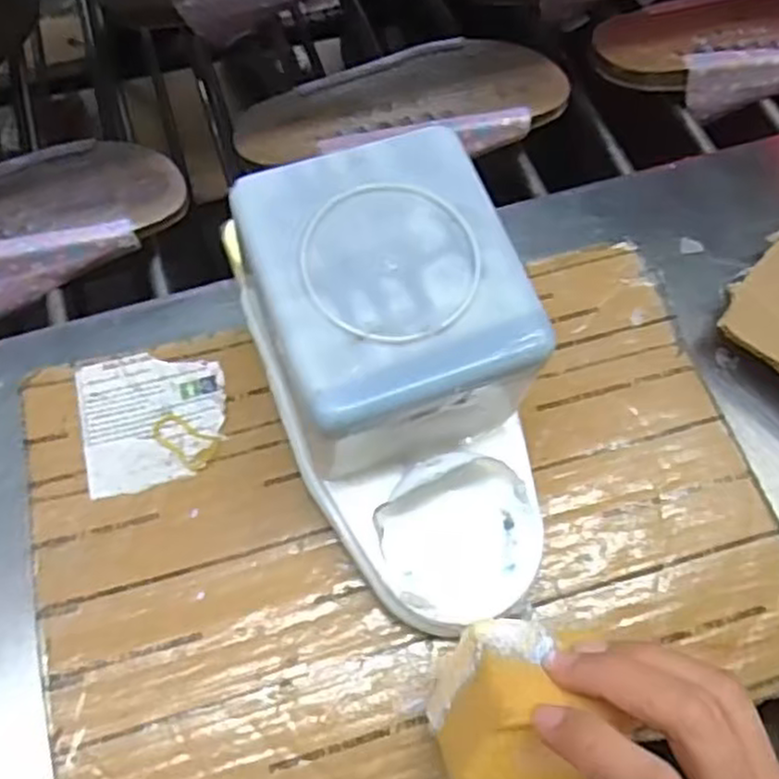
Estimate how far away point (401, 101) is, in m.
0.477
